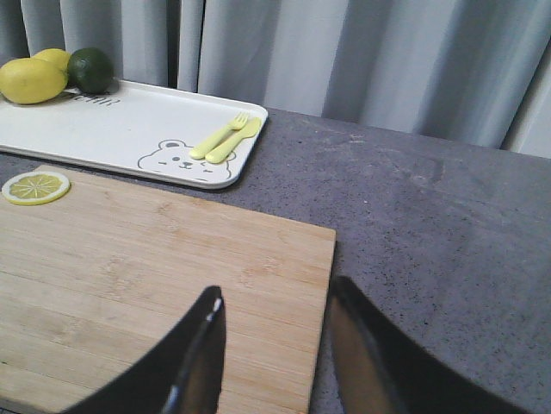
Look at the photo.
Query: You're trying to reach the wooden cutting board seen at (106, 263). Move left or right?
Result: left
Query: By how much should the gripper move forward to bring its tips level with the wooden cutting board, in cm? Roughly is fine. Spell it out.
Result: twenty-one centimetres
